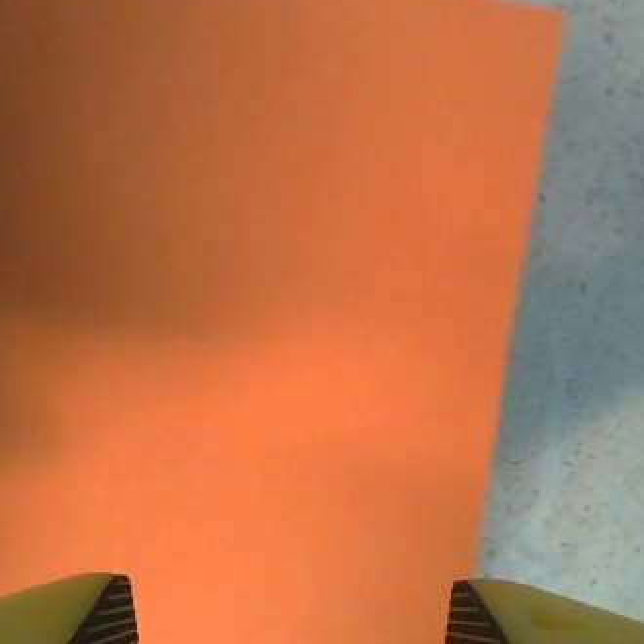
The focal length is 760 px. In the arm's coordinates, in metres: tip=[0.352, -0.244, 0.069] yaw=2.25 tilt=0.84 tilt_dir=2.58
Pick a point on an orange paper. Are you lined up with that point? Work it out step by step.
Orange paper: pixel (178, 198)
Going straight down, the gripper lands at: (89, 499)
Offset right in the image ~ 0.017 m
Offset up in the image ~ 0.048 m
Image right, in the arm's axes = (cos(yaw), sin(yaw)) = (cos(2.25), sin(2.25)) = (-0.628, 0.778)
Image up, in the arm's axes = (-sin(yaw), cos(yaw)) = (-0.778, -0.628)
Move = offset right * image right + offset up * image up = 0.017 * (-0.628, 0.778) + 0.048 * (-0.778, -0.628) = (-0.048, -0.017) m
New position = tip + move = (0.352, -0.244) + (-0.048, -0.017) = (0.304, -0.261) m
Length of the move = sqrt((-0.048)**2 + (-0.017)**2) = 0.051 m
Lined up (within 0.02 m)? 0.051 >= 0.02, so no
